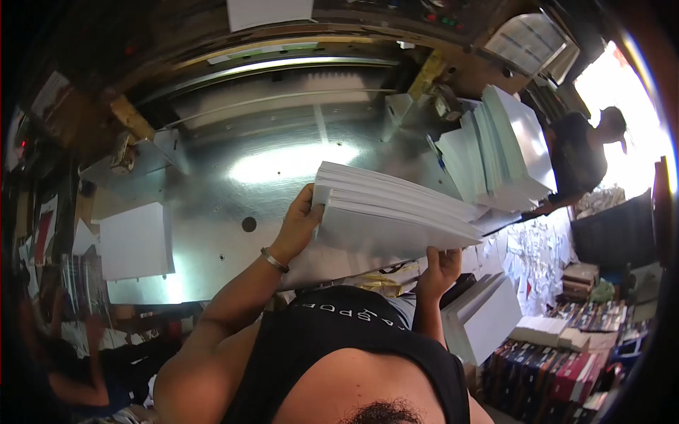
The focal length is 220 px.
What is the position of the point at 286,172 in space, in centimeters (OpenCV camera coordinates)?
(-13.0, -11.0, 58.7)

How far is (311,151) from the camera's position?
24.09 inches

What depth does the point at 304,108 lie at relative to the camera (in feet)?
2.103

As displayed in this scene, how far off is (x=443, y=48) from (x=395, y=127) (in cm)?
33.2

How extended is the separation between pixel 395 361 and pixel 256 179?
0.536 meters

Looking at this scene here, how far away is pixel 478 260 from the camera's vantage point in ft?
4.481

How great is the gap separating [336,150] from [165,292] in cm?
65.5

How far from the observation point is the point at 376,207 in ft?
0.885

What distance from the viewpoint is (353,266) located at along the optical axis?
55.6cm

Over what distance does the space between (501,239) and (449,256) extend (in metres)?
1.557

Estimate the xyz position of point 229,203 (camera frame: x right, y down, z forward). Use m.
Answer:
(-0.284, -0.023, 0.550)

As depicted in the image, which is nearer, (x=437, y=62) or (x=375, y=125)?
(x=437, y=62)

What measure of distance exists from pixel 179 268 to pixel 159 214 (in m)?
0.162

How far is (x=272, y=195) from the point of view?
0.576m

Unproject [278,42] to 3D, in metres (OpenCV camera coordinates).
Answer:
(-0.125, -0.389, 0.376)

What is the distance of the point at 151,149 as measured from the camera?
17.03 inches

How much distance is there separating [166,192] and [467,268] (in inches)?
69.44

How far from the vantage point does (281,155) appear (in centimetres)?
59.5

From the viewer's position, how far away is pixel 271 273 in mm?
370
